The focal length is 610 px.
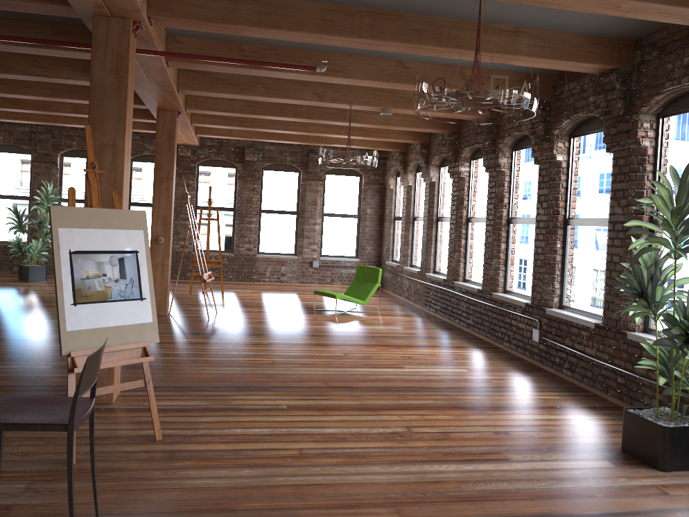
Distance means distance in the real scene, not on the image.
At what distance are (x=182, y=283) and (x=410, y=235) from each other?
5163 mm

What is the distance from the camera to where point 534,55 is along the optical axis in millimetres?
5450

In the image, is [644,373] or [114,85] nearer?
[114,85]

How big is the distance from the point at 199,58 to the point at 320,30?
51.9 inches

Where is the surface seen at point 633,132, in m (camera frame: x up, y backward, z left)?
(1.17, -5.61, -2.66)

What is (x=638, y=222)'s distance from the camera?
4.28 meters

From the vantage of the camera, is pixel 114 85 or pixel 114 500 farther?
pixel 114 85

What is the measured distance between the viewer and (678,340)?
4.04 m

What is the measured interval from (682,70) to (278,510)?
459 cm

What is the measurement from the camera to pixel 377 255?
48.7 ft

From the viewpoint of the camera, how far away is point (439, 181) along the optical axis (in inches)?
446

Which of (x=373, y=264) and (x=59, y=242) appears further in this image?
(x=373, y=264)

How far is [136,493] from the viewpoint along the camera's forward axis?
346 centimetres

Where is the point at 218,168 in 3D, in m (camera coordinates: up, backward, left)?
(2.10, -14.17, 2.92)

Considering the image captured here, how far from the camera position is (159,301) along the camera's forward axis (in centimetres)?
927

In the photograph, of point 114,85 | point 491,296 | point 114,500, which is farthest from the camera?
point 491,296

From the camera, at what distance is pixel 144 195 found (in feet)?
45.6

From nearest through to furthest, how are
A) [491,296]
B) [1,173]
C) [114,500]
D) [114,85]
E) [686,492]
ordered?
[114,500] < [686,492] < [114,85] < [491,296] < [1,173]

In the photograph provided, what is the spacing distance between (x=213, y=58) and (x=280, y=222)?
29.0 ft

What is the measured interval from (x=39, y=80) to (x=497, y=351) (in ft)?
22.1

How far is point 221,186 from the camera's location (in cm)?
1421

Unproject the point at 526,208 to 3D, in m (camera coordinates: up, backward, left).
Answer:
(0.67, -8.09, -2.40)

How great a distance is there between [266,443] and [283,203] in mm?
10559
